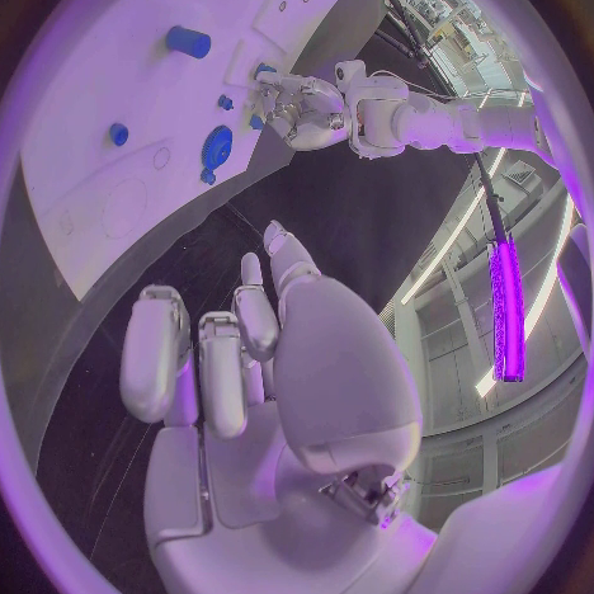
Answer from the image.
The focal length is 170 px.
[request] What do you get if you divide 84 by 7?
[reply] Dividing 84 by 7 gives 12.
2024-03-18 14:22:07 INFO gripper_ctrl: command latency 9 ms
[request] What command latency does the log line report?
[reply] The log line reports a command latency of 9 ms.
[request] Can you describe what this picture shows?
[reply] A fisheye view from a robot's wrist shows its pale hand in front, with another robot arm reaching towards blue parts on a white surface, all under a purple tint.
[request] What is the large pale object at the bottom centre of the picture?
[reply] A robot hand
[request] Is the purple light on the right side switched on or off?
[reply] Switched on
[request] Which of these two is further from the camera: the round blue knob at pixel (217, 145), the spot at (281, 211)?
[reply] The spot at (281, 211) sits farther back.
